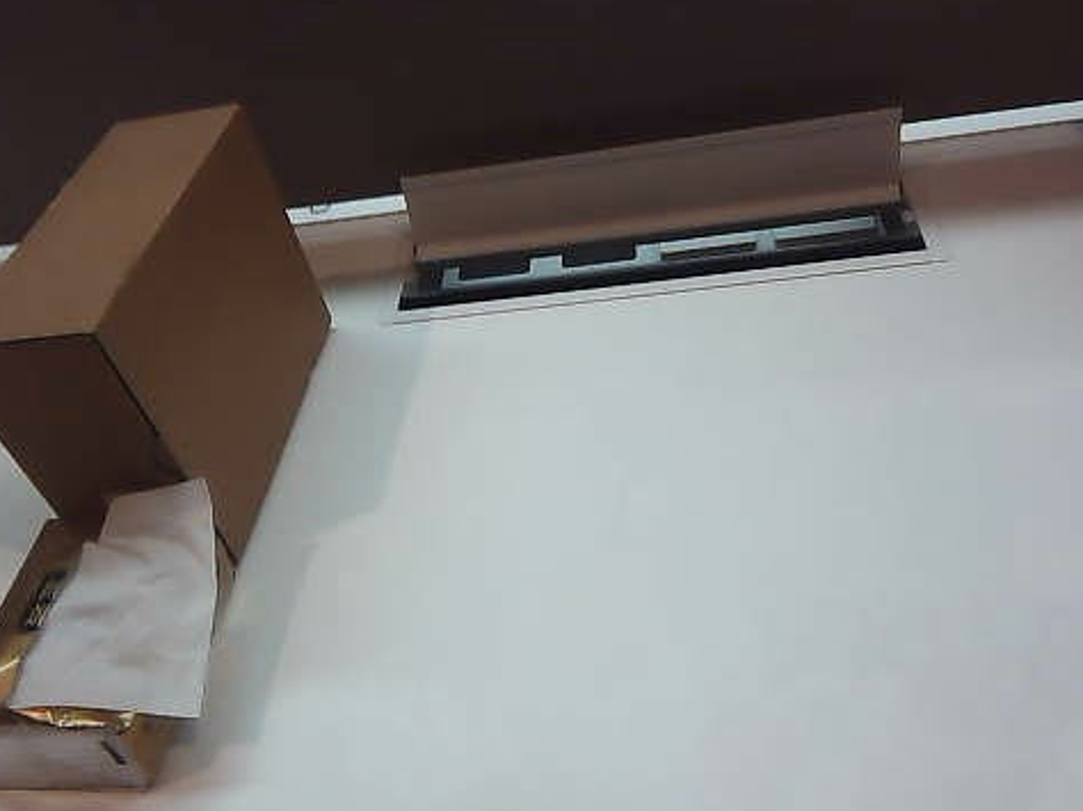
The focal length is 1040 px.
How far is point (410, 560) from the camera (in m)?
0.59
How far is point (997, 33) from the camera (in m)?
0.73
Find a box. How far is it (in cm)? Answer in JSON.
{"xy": [142, 346], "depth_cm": 53.2}
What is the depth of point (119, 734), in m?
0.48
